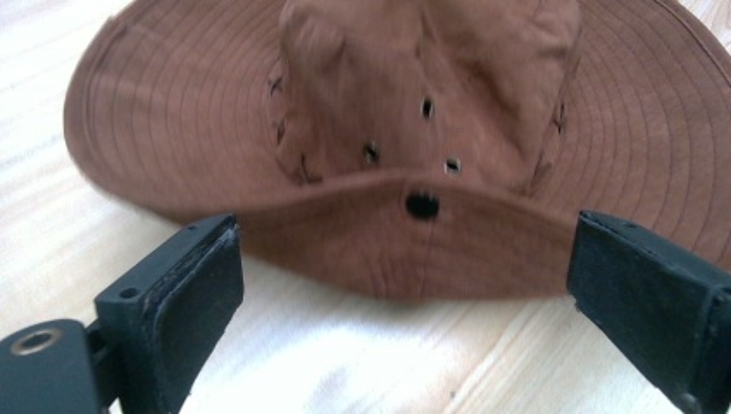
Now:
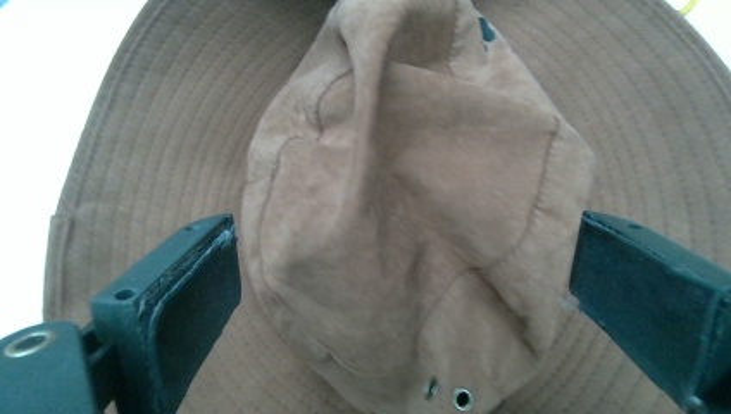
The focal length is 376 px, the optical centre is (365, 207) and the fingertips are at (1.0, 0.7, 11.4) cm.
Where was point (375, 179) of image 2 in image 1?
out of view
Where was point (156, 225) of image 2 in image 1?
[192, 63]
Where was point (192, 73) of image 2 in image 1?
out of view
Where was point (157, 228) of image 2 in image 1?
[193, 66]
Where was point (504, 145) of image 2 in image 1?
out of view
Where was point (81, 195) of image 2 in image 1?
[139, 19]
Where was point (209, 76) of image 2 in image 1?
out of view
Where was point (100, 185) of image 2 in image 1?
[156, 22]
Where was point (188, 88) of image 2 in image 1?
out of view
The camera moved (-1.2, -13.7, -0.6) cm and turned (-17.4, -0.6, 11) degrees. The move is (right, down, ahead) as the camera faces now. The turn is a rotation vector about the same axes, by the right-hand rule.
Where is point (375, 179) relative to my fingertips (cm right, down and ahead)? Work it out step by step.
Same point in image 1: out of view, so can't triangulate
Estimated depth ≈ 13.9 cm
Right of the camera = (x − centre x) × depth / focal length = (375 − 365) × 13.9 / 376 = 0.4 cm
Down from the camera = (y − centre y) × depth / focal length = (179 − 207) × 13.9 / 376 = -1.0 cm
From the fingertips = (right, down, depth) − fingertips = (0.4, -1.0, 13.9) − (1.0, 0.7, 11.4) = (-0.6, -1.7, 2.5) cm
Would the fingertips close on that exact spot? no
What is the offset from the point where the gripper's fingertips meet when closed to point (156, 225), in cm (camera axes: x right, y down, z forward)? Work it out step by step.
Same point in image 1: (192, 63)
Lens distortion: small
Without the rotation = (192, 63) rotated by (17.4, 0.6, -11) degrees = (127, -43)
Shift in y = -43 − 225 = -268 px
Pixels from centre = -43 − 207 = -250 px
Depth = (focal length × move down − pixels from centre × move ahead) / shift = (376 × (-13.7) − (-250) × (-0.6)) / (-268) = (-5151.2 − 150) / (-268) = -5301.2 / (-268) = 19.8 cm
Right of the camera ≈ -11.2 cm
Down from the camera ≈ 0.9 cm
From the fingertips = (right, down, depth) − fingertips = (-11.2, 0.9, 19.8) − (1.0, 0.7, 11.4) = (-12.2, 0.2, 8.4) cm
Would the fingertips close on that exact spot? no
